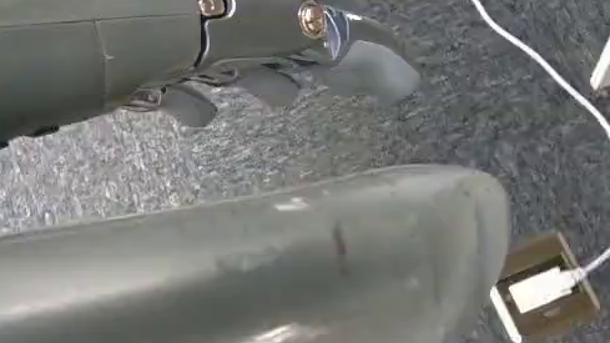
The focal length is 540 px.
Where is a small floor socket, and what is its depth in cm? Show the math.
Position in the image: (545, 307)
Opposite edges: (518, 247), (561, 333)
Size in pixels = √((561 − 518)² + (333 − 247)²) = 96 px
Physical size ≈ 12.1 cm
Depth = focal length × physical size ÷ size in pixels = 540 × 12.1 ÷ 96 = 68.1 cm
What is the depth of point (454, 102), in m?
0.770
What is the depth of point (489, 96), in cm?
76.5
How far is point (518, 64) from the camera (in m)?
0.771
